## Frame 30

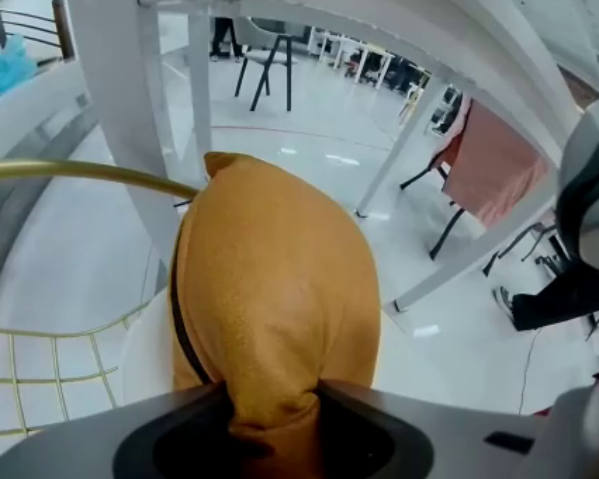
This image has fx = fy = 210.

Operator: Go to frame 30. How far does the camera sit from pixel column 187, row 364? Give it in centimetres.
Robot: 9.1 centimeters
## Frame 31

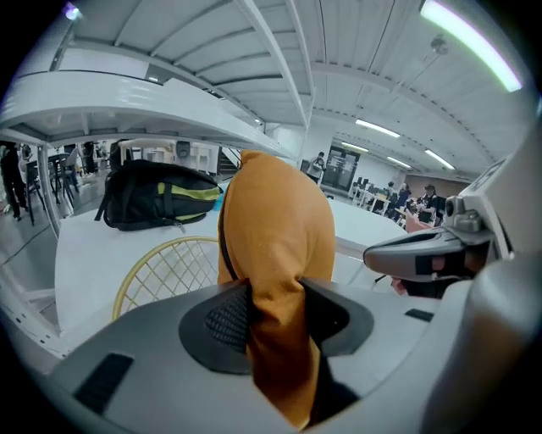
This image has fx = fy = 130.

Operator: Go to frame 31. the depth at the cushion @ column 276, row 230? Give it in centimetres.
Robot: 9.0 centimeters
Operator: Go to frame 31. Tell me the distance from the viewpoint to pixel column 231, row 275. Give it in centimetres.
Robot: 9.5 centimeters
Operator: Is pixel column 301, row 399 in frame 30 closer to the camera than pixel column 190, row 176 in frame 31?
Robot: yes
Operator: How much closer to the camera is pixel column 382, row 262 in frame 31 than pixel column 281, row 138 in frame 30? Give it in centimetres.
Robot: 132.8 centimeters
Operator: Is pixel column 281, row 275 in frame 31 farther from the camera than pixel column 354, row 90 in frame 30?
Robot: no
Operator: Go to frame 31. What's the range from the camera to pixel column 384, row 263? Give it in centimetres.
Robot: 10.9 centimeters
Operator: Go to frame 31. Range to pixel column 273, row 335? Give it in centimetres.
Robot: 7.1 centimeters
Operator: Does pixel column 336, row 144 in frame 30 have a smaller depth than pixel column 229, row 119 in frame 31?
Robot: no
